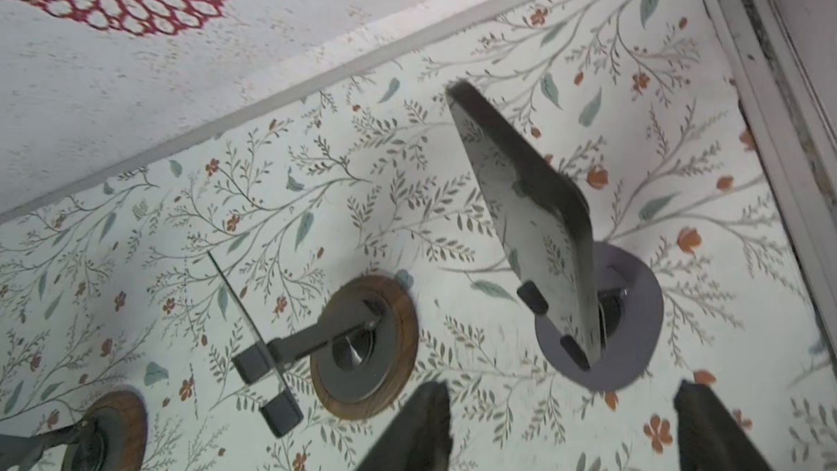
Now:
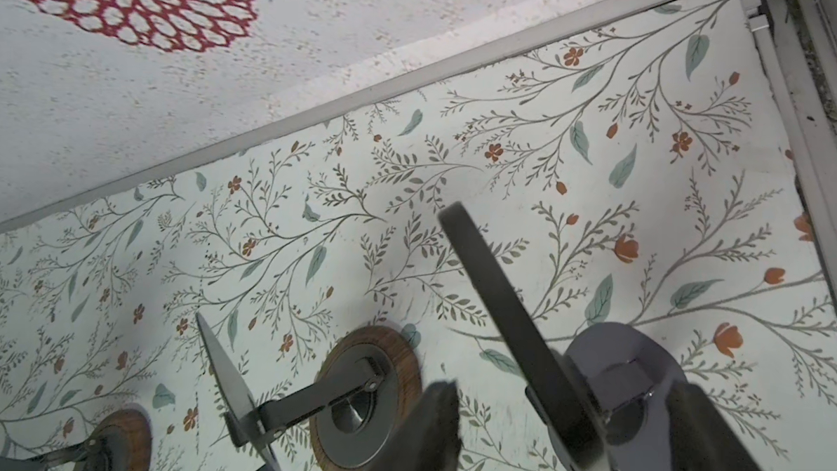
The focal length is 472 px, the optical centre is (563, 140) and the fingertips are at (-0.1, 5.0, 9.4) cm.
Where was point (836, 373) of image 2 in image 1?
[779, 254]
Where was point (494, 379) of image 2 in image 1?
[485, 305]
